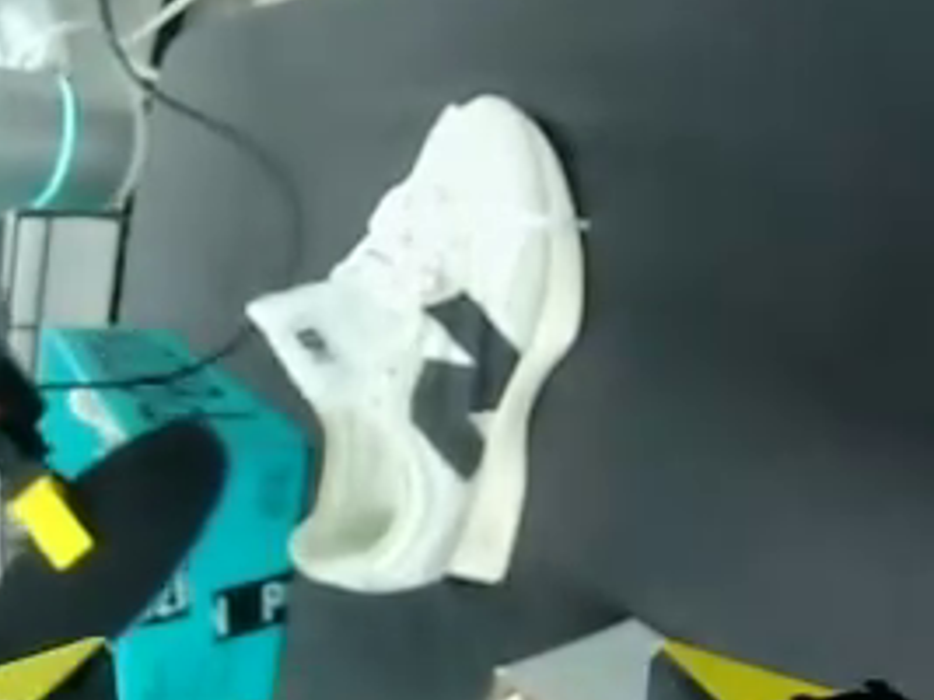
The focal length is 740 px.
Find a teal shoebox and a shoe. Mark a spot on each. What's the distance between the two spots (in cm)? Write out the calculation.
Teal shoebox: at (201, 656), depth ≈ 60.6 cm
Shoe: at (428, 341), depth ≈ 37.8 cm
Offset in the image plane ≈ 32.3 cm
Depth offset = 60.6 - 37.8 = 22.8 cm
Straight-line distance = sqrt(offset in the image plane^2 + depth offset^2) = sqrt(32.3^2 + 22.8^2) = 39.5 cm
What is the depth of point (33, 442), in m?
0.371
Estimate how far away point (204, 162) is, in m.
0.831
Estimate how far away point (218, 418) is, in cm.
62.7
